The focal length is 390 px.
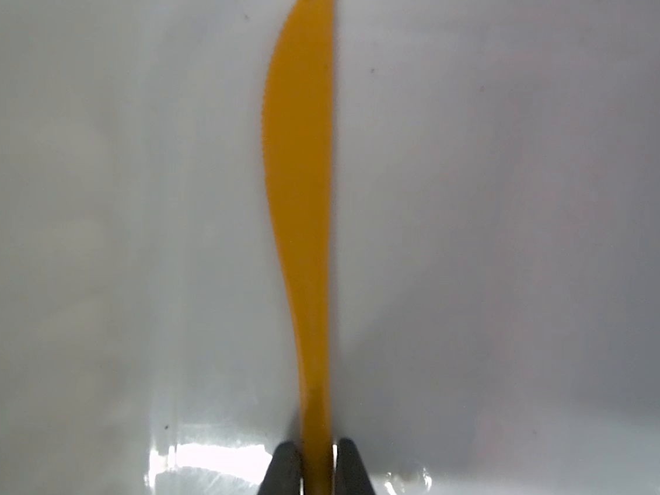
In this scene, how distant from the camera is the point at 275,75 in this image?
7.5 centimetres

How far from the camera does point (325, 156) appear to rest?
0.259 ft

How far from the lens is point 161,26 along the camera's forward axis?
73mm

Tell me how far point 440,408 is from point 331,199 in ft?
0.171

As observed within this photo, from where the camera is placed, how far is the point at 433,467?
0.095 meters

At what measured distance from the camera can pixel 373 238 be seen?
84 millimetres

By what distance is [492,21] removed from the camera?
0.074m

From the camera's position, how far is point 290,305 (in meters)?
0.087

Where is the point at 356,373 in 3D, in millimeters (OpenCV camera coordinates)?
(6, 27, 90)

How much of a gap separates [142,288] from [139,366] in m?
0.018

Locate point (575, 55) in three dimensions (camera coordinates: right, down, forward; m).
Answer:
(0.046, -0.033, 0.074)

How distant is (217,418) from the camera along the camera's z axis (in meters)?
0.093

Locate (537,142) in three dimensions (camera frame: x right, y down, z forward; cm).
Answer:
(4.1, -1.9, 7.8)

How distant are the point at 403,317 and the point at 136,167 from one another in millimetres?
64

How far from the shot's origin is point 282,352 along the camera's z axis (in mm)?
89

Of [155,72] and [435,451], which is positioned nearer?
[155,72]

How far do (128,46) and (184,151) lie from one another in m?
0.022

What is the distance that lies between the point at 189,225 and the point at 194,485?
0.062 metres

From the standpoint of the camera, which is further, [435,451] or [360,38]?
[435,451]

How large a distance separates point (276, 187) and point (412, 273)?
34 mm
